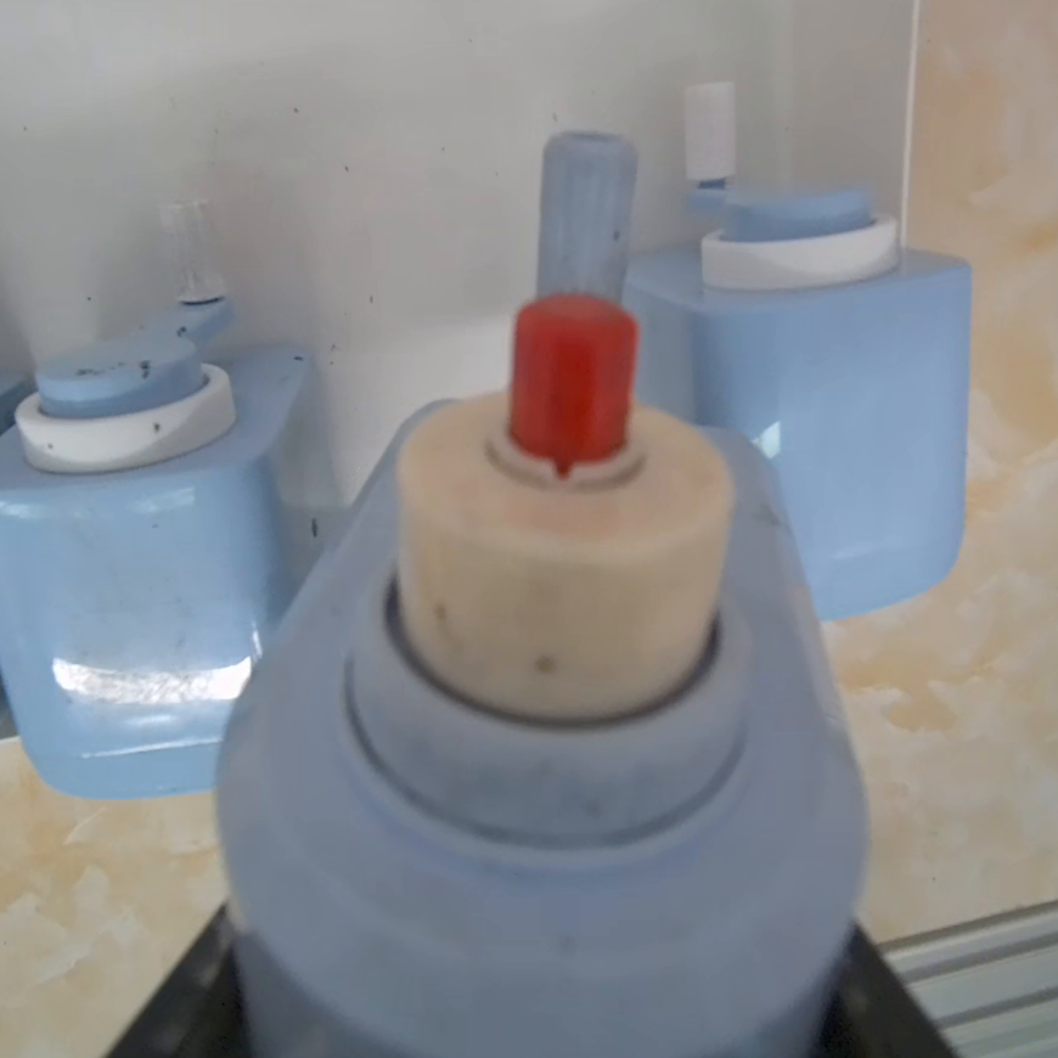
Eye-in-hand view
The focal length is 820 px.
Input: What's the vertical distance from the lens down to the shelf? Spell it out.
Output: Twenty-one centimetres.
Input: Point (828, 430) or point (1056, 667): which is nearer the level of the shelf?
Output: Point (1056, 667).
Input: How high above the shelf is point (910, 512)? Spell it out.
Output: Eight centimetres.
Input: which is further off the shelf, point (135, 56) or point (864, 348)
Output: Point (864, 348).
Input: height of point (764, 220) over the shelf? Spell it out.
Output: Six centimetres.
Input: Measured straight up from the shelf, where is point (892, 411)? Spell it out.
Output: Eight centimetres.
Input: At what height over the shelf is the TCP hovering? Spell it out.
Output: Fourteen centimetres.
